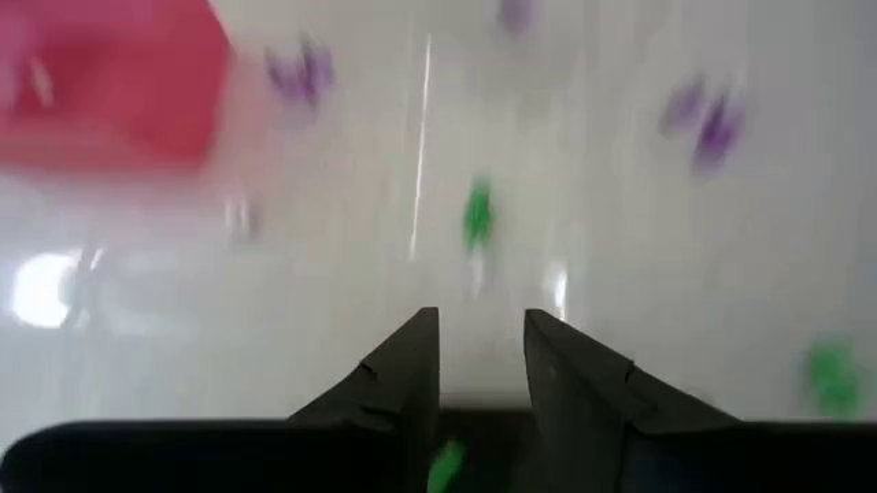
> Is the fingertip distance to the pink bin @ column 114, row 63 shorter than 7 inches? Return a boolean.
False
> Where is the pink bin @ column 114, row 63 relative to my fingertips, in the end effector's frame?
9.8 inches to the left, 2.9 inches up and 9.7 inches forward
